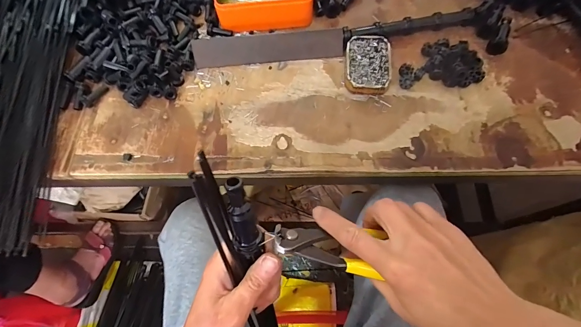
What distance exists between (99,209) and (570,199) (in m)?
1.192

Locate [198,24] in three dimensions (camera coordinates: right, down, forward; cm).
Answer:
(-14.6, -22.0, 46.0)

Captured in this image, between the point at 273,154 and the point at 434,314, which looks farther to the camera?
the point at 273,154

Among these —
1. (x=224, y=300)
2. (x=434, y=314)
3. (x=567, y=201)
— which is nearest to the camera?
(x=434, y=314)

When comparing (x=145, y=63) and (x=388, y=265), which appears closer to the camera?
(x=388, y=265)

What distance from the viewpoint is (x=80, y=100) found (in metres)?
0.403

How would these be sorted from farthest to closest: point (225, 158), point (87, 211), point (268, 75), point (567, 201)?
point (87, 211) > point (567, 201) > point (268, 75) > point (225, 158)

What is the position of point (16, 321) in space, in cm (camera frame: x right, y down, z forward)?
(-67.1, 38.6, 71.1)

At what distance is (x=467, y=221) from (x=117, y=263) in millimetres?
1188

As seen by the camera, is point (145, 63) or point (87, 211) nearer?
point (145, 63)

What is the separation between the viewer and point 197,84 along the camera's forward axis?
0.422 m

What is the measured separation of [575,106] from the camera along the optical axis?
377 millimetres

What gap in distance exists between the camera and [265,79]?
422 mm

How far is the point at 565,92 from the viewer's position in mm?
387

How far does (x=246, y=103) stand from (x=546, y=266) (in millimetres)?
531

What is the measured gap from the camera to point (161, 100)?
16.18 inches

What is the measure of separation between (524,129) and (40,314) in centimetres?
112.6

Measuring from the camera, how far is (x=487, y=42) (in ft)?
1.354

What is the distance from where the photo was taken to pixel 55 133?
1.288 feet

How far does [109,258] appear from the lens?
0.857m

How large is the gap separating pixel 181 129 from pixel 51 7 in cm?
28.5

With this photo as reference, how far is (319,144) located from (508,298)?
0.808 ft

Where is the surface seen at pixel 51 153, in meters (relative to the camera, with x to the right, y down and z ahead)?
(-0.314, -0.013, 0.380)
